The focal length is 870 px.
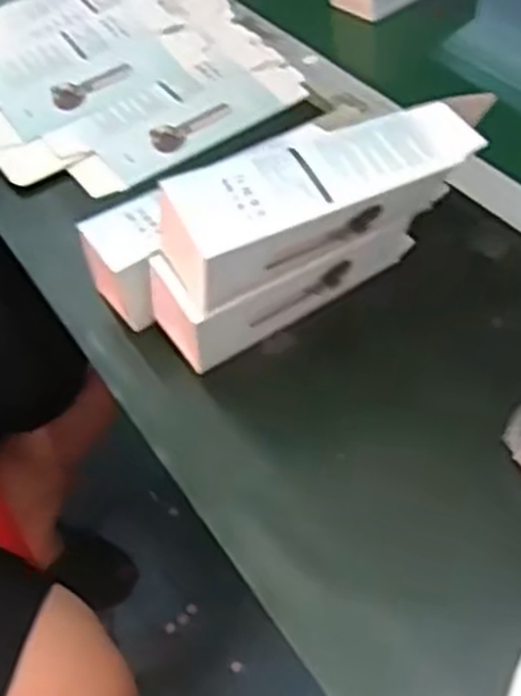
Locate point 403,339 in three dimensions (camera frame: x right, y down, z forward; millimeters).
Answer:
(94, -5, 579)

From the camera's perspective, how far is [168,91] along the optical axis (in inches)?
31.22

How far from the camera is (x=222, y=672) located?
1182 mm

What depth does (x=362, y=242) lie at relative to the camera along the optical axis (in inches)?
22.03

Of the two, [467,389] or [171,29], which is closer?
[467,389]

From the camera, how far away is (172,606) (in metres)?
1.27

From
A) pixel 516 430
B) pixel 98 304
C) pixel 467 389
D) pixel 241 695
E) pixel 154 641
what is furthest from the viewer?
pixel 154 641

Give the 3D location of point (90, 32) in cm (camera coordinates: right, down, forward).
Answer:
(-16.0, -29.6, 84.3)

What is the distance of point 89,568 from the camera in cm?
112.2

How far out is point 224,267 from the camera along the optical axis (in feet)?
1.61

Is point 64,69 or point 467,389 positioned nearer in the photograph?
point 467,389

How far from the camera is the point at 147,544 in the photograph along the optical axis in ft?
4.23

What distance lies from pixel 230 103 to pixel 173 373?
0.31m

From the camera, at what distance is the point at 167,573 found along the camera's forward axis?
1.28 metres

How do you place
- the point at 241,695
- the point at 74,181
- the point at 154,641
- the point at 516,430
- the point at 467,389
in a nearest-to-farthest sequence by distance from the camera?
1. the point at 516,430
2. the point at 467,389
3. the point at 74,181
4. the point at 241,695
5. the point at 154,641

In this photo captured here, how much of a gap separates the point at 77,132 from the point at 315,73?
22.3cm

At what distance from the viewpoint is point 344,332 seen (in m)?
0.59

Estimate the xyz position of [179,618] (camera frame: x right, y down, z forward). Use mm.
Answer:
(-120, 400, 1270)

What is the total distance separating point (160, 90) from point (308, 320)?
1.034 feet

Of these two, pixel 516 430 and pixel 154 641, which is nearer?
pixel 516 430

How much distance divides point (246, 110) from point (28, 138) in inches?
7.57

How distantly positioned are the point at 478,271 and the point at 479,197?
0.08 m

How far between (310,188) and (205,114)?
30.9 centimetres
